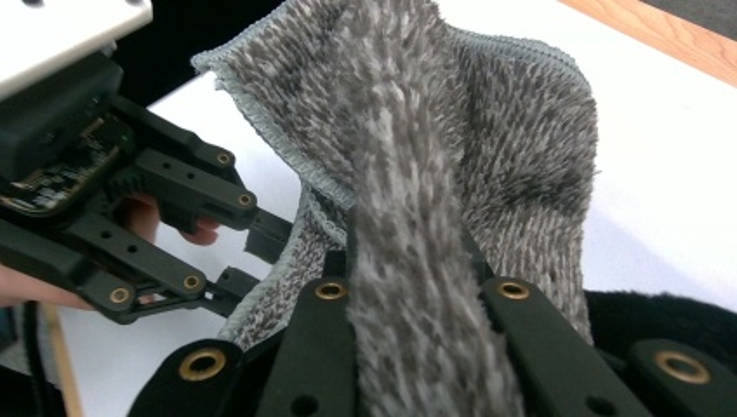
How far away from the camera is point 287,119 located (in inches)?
4.77

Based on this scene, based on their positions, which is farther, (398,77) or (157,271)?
(157,271)

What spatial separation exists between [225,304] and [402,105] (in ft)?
0.416

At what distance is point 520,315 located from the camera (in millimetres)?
69

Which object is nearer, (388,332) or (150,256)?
(388,332)

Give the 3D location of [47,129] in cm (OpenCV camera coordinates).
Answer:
(-9.6, -2.4, 11.2)

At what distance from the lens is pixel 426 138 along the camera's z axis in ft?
0.261

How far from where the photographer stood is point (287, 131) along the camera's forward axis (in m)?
0.122

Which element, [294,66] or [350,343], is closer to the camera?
[350,343]

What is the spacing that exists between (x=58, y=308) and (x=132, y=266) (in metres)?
0.228

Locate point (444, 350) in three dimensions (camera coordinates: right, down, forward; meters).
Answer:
(0.012, 0.023, 0.061)

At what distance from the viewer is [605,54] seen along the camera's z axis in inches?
12.20

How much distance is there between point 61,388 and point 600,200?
1.282ft

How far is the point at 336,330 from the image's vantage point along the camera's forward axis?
6.6cm

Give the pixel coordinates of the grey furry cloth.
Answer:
(435, 129)

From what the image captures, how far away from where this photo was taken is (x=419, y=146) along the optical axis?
78 mm

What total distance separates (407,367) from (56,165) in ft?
0.458

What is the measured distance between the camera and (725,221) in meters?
0.232
